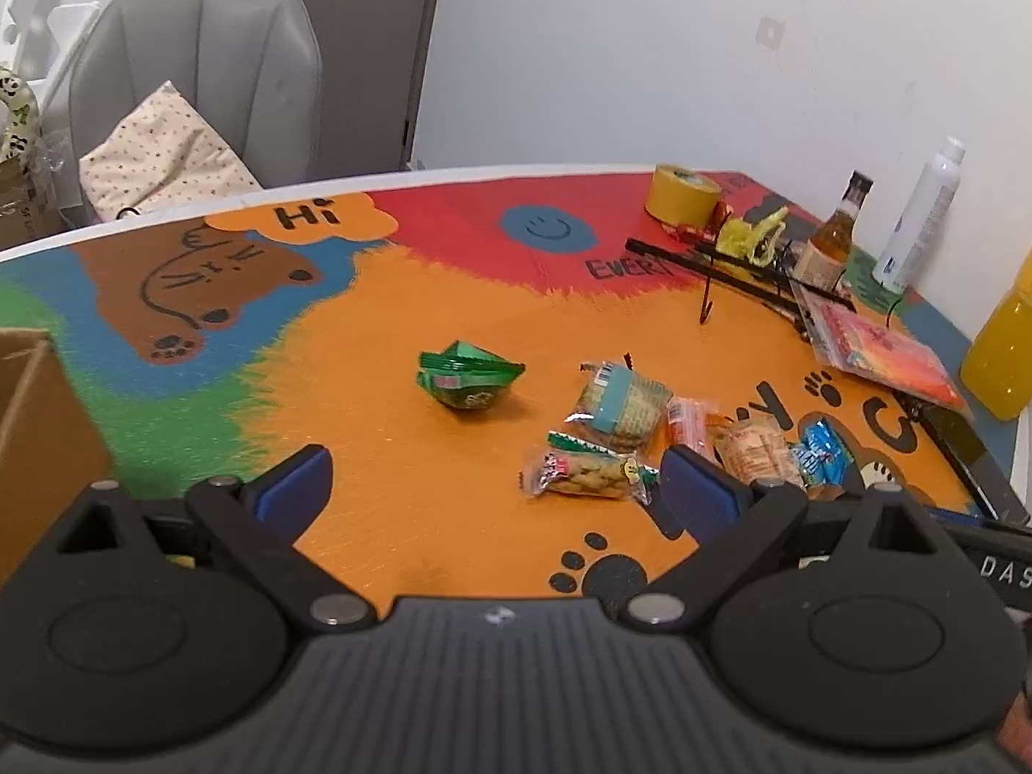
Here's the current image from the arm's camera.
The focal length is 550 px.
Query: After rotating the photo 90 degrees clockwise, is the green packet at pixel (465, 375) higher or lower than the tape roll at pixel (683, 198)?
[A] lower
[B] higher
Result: B
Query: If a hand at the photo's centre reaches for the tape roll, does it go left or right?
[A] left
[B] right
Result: B
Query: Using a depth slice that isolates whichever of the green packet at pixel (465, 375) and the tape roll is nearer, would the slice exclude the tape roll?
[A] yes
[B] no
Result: A
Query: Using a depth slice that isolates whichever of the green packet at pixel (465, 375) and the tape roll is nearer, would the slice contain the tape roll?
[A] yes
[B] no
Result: B
